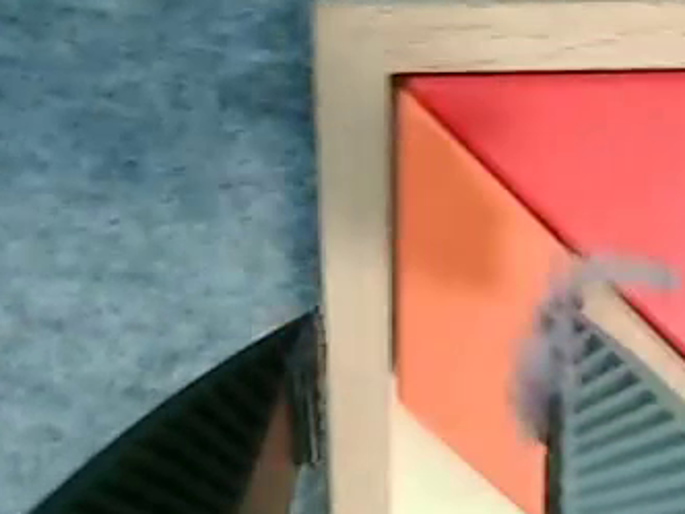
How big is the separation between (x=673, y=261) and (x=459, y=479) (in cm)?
5.3

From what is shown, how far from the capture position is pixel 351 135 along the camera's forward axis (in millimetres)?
133

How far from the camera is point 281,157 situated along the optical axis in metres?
0.143

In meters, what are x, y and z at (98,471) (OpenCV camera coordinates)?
(-0.025, 0.022, 0.098)

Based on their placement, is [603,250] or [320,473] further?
[320,473]

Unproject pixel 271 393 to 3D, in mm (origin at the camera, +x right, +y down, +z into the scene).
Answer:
(-9, 17, 117)

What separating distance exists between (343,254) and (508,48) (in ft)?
0.127

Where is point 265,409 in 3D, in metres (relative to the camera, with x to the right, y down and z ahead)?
(-0.009, 0.018, 0.114)

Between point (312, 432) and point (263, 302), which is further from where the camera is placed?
point (263, 302)

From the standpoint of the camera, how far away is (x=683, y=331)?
0.465ft

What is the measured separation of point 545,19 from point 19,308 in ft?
0.309

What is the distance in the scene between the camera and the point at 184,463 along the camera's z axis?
10.3 cm

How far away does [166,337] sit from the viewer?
155 millimetres

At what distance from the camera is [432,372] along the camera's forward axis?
0.146 metres

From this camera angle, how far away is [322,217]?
5.43 inches

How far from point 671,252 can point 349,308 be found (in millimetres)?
49

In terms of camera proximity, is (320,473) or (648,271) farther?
(320,473)

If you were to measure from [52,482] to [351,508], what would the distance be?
53 millimetres

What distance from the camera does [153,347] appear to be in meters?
0.156

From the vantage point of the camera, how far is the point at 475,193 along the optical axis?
0.135m
